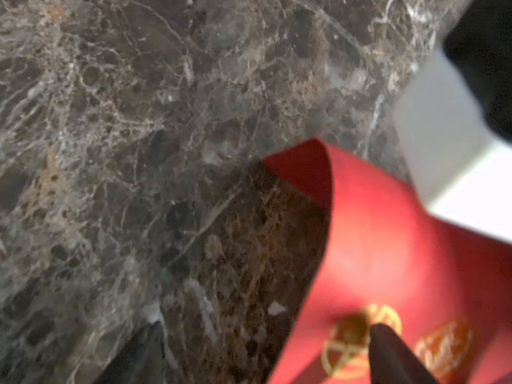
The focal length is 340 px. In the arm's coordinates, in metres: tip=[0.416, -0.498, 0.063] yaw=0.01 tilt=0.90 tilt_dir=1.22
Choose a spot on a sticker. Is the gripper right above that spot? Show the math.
Sticker: at (348, 340)
Spot straight below the gripper: (216, 323)
Offset right in the picture ≈ 0.024 m
Offset up in the picture ≈ -0.001 m
Picture right, in the arm's axes = (cos(yaw), sin(yaw)) = (cos(0.01), sin(0.01)) = (1.000, 0.010)
Picture up, in the arm's axes = (-sin(yaw), cos(yaw)) = (-0.010, 1.000)
Move = offset right × picture right + offset up × picture up = 0.024 × (1.000, 0.010) + (-0.001) × (-0.010, 1.000) = (0.024, -0.001) m
Target = tip + move = (0.416, -0.498) + (0.024, -0.001) = (0.440, -0.499) m
Distance to move = √(0.024² + (-0.001)²) = 0.024 m
Lined up (within 0.02 m)? 0.024 ≥ 0.02, so no
